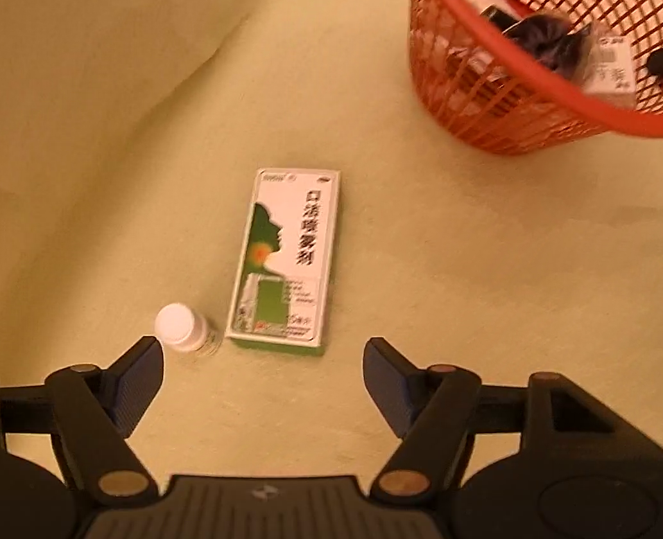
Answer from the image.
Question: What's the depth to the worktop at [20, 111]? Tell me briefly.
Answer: 20.1 centimeters or so.

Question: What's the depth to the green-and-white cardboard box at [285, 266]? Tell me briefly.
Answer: 26.2 centimeters or so.

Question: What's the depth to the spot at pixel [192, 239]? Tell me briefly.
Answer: 30.8 centimeters or so.

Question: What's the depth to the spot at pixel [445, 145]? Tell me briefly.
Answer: 32.3 centimeters or so.

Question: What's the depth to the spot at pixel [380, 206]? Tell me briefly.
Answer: 30.7 centimeters or so.

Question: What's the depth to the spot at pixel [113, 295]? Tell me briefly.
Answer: 29.5 centimeters or so.

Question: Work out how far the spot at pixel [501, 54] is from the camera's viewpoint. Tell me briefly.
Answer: Its depth is about 16.0 centimeters.

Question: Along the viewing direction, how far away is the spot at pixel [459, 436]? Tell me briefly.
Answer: Looks like 7.7 centimeters.

